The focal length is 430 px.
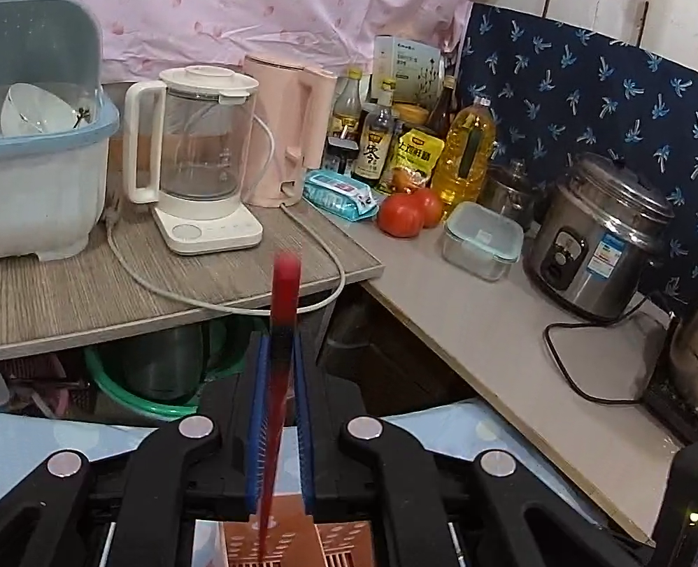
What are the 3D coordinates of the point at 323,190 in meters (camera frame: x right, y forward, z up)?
(-0.047, 0.796, 0.174)

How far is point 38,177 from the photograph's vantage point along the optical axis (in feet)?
1.140

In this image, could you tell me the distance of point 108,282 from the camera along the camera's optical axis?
44.6 centimetres

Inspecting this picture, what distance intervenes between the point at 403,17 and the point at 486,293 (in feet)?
2.292

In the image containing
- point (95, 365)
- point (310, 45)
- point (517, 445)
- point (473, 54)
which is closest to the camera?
point (517, 445)

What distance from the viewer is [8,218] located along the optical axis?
0.352m

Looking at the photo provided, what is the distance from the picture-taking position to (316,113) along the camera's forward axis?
0.603 m

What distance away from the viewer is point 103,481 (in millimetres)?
63

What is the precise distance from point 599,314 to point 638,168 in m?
0.365

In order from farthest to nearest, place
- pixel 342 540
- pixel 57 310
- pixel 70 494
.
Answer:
pixel 57 310
pixel 342 540
pixel 70 494

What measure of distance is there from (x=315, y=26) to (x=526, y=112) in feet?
1.907

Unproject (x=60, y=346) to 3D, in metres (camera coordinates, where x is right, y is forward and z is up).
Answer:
(-0.288, 0.364, -0.073)

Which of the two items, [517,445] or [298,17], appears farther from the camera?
[298,17]

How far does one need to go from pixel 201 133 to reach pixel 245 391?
1.613 ft

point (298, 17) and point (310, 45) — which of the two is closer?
point (298, 17)

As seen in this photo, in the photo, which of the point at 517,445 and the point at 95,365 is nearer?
the point at 517,445

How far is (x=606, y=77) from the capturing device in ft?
2.537

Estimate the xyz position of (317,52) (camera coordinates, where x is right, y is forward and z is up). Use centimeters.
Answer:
(-5.5, 80.7, 47.9)

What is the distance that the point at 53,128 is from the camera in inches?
16.55

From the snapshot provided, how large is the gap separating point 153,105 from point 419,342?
573 mm

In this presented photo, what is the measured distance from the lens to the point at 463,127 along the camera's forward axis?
806mm

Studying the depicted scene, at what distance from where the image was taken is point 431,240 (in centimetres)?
82.4

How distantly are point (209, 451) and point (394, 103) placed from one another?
104.6 cm
